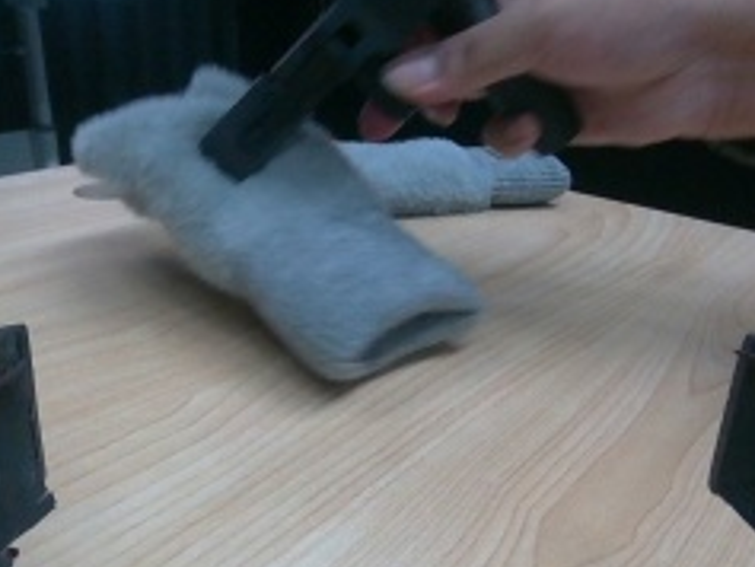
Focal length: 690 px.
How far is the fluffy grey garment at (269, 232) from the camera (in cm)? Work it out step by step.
Real size ≈ 7.5 cm
Edge pixels: (218, 289), (343, 153)
Size in pixels = √((343 - 218)² + (289 - 153)²) = 185 px
Depth = focal length · real size / size in pixels = 690 · 7.5 / 185 = 28.0 cm
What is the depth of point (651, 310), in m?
0.327
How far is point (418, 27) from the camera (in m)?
0.238
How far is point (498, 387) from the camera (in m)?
0.262
